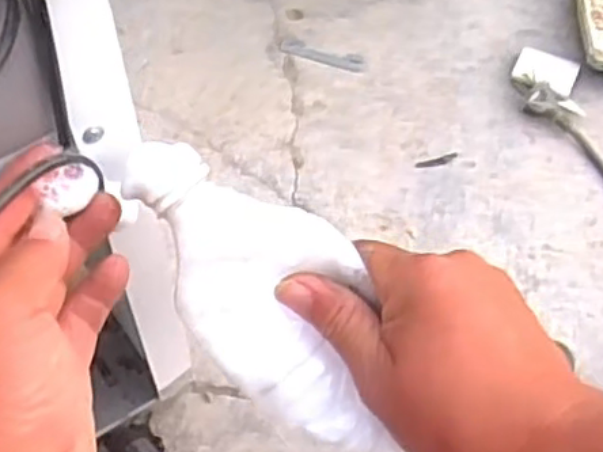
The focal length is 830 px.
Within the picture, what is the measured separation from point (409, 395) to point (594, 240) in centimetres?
45.7

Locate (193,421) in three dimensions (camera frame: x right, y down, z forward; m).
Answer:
(-0.083, 0.150, 0.632)

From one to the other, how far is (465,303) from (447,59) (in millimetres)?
573

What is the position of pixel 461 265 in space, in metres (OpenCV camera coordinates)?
(0.069, 0.017, 0.361)

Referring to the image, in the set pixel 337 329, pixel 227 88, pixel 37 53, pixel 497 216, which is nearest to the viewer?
pixel 37 53

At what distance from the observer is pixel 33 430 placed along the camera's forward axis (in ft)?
0.911

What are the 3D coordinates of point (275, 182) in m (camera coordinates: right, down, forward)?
(-0.025, -0.041, 0.778)

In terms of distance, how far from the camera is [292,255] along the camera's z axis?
38.2cm

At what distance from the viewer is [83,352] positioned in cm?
37.6

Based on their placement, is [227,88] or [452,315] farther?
[227,88]

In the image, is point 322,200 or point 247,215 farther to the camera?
point 322,200

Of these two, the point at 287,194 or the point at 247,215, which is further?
the point at 287,194

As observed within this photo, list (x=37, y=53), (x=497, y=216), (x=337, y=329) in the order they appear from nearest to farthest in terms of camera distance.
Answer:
(x=37, y=53) → (x=337, y=329) → (x=497, y=216)

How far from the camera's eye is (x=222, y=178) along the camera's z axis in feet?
2.564

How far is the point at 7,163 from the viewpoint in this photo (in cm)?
34.4

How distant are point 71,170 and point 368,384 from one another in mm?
160

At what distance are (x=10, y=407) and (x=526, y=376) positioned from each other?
0.650 feet

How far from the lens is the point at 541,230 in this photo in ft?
2.477

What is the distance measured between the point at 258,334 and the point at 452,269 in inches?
3.81

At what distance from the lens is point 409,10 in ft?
3.040

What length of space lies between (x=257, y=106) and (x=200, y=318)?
0.486 metres

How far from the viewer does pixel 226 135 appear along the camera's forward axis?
82.0 centimetres

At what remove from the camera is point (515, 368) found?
33.7 cm
